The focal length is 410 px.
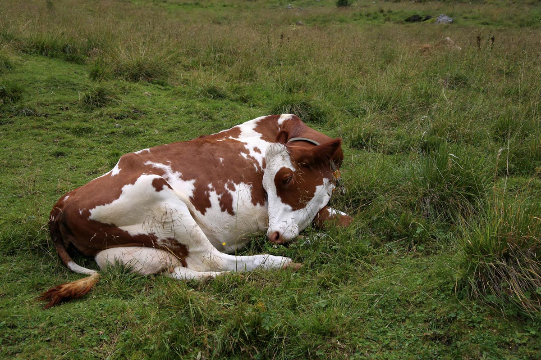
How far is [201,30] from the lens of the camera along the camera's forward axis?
1104 centimetres

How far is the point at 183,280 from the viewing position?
9.87 ft

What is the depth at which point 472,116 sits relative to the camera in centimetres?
551

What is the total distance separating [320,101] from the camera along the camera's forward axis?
21.9 ft

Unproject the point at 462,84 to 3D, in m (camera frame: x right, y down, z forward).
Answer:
(3.43, -1.70, 7.31)

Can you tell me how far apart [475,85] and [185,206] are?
5828 millimetres

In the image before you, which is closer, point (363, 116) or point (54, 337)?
point (54, 337)

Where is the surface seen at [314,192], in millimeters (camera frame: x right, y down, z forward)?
(409, 116, 3848)

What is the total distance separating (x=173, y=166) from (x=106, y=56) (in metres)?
5.28

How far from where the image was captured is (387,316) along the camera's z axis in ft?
8.80

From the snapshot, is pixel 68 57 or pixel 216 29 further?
pixel 216 29

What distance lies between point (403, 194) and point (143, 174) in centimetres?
248

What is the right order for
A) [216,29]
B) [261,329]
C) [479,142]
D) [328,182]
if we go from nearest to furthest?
[261,329], [328,182], [479,142], [216,29]

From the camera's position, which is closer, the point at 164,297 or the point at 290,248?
the point at 164,297

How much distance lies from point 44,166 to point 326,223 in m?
3.46

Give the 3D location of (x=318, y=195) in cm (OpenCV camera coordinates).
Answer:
(46, 15, 388)

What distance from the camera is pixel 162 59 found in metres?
8.14

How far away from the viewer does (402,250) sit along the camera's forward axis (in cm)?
350

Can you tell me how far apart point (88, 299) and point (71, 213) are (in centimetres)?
82

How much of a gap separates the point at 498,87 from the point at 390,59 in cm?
256

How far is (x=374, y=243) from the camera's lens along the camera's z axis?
3621mm

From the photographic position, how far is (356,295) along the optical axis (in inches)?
114

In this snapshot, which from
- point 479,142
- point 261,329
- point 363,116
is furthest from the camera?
point 363,116
